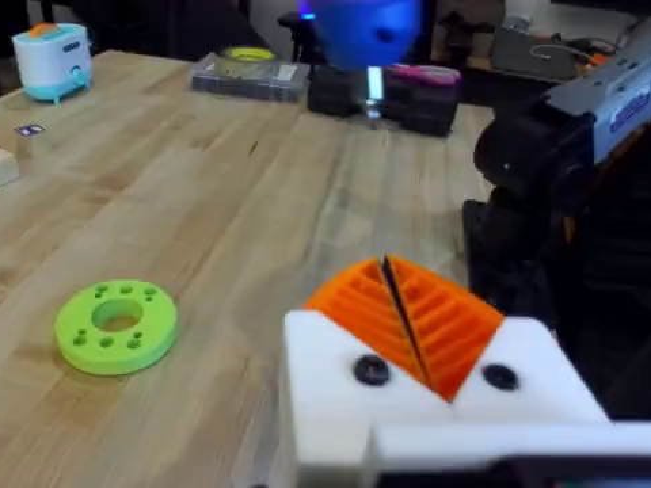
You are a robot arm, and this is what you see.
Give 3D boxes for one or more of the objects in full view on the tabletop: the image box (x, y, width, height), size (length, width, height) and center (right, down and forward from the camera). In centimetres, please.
green plastic ring: [56, 281, 120, 94], [8.6, 8.2, 2.1], [-15.6, 6.5, 35.8] cm

